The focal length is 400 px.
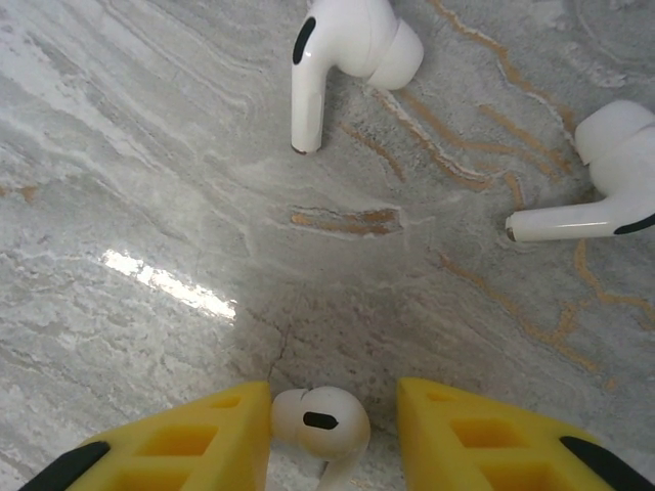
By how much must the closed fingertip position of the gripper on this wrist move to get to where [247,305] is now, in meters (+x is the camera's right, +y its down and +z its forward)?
(-0.020, -0.021, 0.001)

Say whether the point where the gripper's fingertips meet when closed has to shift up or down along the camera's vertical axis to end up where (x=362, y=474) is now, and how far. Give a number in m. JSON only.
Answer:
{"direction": "down", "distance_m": 0.022}

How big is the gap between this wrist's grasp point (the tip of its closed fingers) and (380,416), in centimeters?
1.3

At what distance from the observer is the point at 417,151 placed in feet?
0.27

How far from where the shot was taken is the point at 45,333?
103mm

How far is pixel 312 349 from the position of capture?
9.5cm

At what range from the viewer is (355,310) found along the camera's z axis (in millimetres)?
91

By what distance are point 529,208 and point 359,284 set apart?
3.9 centimetres

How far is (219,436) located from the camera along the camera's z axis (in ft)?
0.22

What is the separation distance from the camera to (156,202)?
0.303 ft

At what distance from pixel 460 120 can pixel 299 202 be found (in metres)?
0.04

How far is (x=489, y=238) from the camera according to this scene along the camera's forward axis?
0.09 meters

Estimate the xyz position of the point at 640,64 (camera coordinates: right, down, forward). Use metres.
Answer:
(0.059, -0.034, 0.075)

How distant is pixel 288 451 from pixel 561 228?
8.2cm

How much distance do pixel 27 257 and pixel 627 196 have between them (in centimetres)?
13.2

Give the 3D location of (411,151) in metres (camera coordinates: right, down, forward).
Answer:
(0.017, -0.020, 0.083)

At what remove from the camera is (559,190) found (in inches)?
3.20

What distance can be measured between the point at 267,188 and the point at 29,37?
0.06 metres

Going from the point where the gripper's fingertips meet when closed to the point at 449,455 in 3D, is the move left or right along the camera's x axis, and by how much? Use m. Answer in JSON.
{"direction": "right", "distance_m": 0.017}

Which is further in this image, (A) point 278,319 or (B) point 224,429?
(A) point 278,319

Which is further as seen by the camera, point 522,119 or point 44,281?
point 44,281

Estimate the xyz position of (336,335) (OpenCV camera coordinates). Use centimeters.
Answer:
(0.2, 2.1, 9.3)

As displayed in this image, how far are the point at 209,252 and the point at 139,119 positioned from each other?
34 mm

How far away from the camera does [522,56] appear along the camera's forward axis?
0.08 meters
